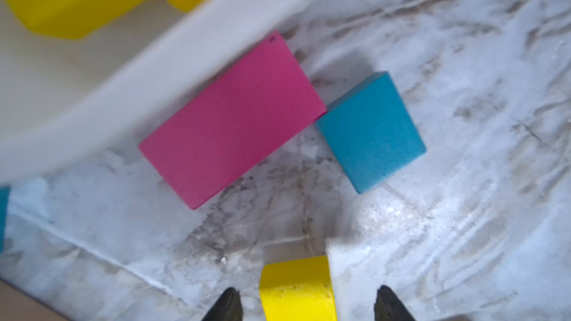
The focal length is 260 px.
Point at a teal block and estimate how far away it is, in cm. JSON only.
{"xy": [367, 127], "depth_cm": 8.5}
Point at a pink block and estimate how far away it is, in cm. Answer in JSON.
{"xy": [261, 102], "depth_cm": 8.2}
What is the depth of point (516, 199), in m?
0.11
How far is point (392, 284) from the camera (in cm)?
12.0
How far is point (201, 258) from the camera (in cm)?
11.2
